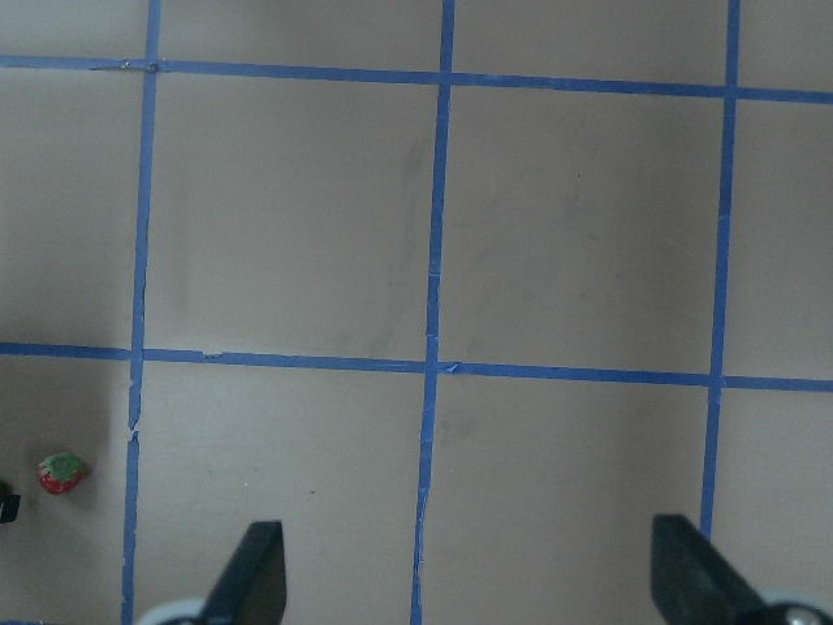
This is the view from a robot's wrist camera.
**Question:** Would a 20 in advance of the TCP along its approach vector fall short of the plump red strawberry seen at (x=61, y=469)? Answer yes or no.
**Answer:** no

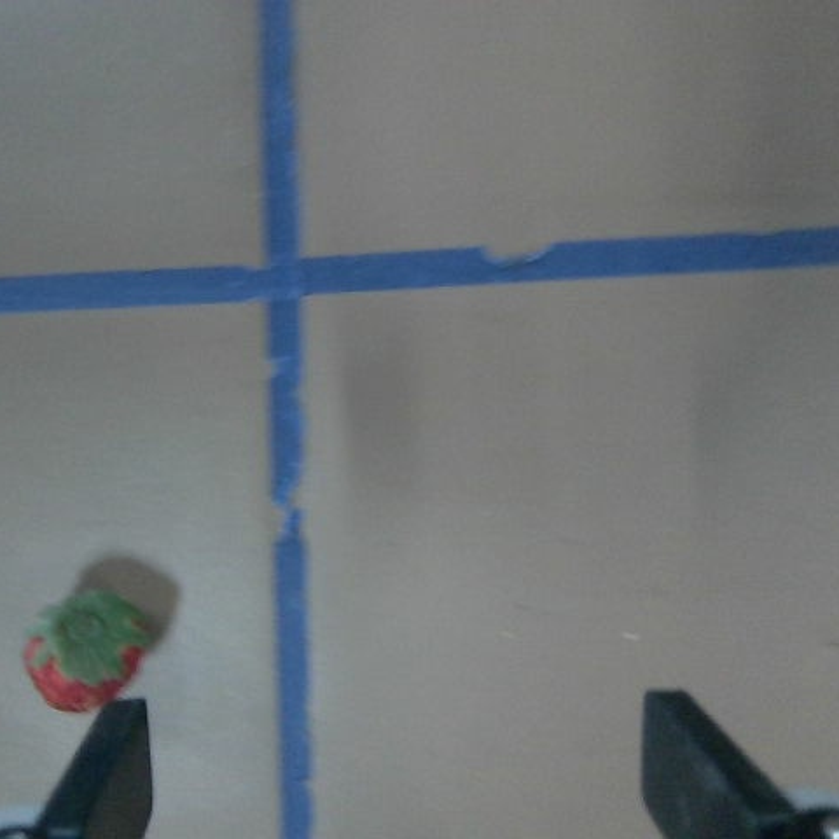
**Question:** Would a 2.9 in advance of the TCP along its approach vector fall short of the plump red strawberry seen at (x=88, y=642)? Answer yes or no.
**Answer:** no

